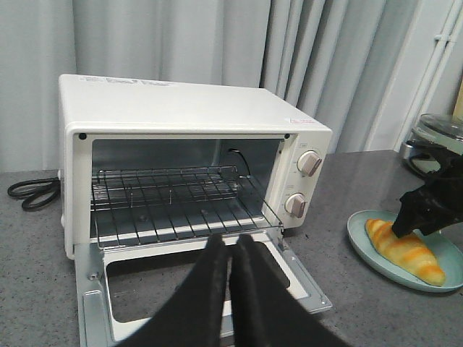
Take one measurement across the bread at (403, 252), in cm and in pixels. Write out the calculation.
Real size ≈ 6.1 cm
Edges: (397, 264), (415, 234)
Size in the image = √((415 - 397)² + (264 - 234)²) = 35 px
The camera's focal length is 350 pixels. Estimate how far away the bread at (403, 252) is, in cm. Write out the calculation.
Distance from the camera = focal length × real size / size in the image = 350 × 6.1 / 35 = 61.0 cm
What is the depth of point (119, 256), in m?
0.44
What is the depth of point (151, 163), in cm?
65.4
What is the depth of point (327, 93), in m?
0.92
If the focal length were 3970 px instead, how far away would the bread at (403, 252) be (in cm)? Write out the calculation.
Distance from the camera = focal length × real size / size in the image = 3970 × 6.1 / 35 = 691.9 cm
